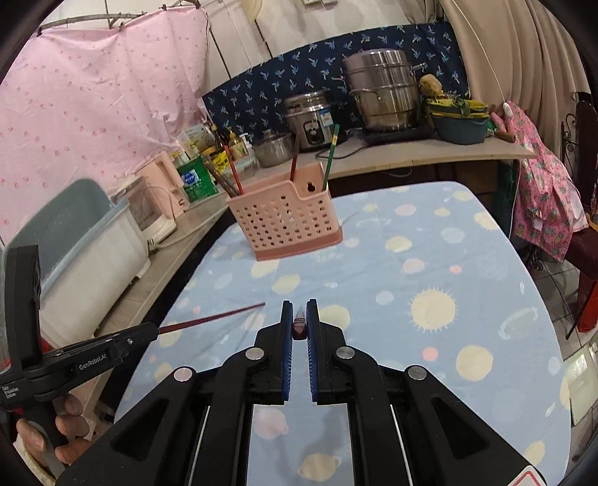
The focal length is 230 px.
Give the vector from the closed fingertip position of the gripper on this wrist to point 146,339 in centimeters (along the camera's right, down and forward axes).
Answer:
(-14.4, 4.5, 4.0)

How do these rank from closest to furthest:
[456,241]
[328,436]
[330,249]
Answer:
[328,436]
[456,241]
[330,249]

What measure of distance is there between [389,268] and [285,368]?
11.96 inches

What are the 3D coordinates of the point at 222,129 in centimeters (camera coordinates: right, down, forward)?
(-47.3, -74.0, 121.6)

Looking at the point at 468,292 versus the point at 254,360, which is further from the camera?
the point at 468,292

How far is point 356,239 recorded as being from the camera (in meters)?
0.431

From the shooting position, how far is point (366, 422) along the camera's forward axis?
0.044m

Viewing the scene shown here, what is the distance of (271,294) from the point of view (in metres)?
0.387

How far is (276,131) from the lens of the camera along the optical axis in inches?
47.42

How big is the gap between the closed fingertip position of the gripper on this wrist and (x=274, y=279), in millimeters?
293

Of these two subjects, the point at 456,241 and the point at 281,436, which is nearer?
the point at 281,436

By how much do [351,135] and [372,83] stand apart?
410 mm

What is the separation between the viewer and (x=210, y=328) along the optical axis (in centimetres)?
37.0

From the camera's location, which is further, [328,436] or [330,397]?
[328,436]

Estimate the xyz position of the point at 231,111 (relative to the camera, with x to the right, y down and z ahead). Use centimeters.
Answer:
(-40.5, -81.8, 113.8)

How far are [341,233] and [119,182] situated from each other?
2.704ft

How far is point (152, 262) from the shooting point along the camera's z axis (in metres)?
0.534

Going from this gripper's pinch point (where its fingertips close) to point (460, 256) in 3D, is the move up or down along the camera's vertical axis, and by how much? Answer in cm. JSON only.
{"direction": "up", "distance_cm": 2.9}

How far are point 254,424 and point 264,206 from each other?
1.130ft

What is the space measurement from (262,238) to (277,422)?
0.330m

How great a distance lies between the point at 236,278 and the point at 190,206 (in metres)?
0.520

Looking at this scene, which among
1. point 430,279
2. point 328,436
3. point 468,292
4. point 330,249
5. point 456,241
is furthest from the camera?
point 330,249

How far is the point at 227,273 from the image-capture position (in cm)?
48.7

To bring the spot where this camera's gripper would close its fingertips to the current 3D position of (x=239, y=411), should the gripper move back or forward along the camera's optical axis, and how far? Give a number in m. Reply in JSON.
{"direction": "back", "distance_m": 0.080}

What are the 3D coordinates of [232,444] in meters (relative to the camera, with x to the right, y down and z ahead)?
(-0.016, 0.045, 0.038)

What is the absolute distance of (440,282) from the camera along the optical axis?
28.3 centimetres

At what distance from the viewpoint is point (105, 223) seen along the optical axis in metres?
0.369
